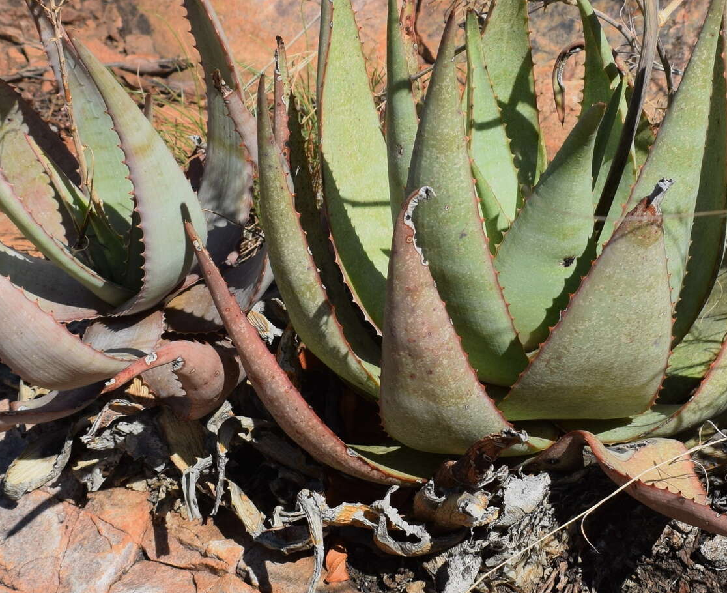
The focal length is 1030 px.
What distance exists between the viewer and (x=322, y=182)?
200 cm

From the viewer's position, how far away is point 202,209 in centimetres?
234

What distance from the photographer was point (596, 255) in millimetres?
1873

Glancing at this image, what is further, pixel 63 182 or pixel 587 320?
pixel 63 182

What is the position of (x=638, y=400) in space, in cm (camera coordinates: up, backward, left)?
(-18, -180, -48)

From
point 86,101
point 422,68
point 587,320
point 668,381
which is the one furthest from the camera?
point 422,68

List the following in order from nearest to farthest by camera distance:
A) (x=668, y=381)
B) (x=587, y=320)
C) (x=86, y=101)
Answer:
(x=587, y=320)
(x=668, y=381)
(x=86, y=101)

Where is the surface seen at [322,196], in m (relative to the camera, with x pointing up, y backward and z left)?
(0.20, -2.04, 0.08)

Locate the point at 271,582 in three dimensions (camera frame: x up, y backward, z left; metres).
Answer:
(-0.58, -2.11, 0.19)

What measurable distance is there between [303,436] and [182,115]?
5.56 ft

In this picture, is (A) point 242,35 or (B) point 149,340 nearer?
(B) point 149,340

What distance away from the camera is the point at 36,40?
11.9 feet

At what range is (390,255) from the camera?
172 centimetres

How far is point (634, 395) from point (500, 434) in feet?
0.81

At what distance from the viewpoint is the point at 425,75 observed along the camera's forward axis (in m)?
2.53

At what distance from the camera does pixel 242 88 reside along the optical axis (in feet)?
7.76

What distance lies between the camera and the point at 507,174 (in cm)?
207

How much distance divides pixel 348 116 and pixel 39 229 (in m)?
0.70

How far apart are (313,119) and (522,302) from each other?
1.32m

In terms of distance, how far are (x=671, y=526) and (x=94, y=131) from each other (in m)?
1.51

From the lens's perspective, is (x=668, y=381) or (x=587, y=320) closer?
(x=587, y=320)

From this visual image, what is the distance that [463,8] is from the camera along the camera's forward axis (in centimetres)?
229

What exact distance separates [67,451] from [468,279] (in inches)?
38.8
